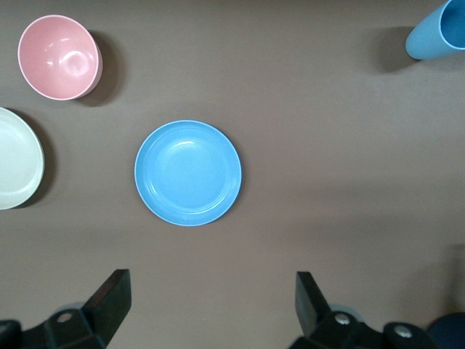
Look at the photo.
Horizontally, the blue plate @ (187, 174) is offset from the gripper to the left.
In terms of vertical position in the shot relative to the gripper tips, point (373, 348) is further down.
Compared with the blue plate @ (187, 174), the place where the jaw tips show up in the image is lower.
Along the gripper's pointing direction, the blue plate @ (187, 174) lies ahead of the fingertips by 37.8 centimetres.
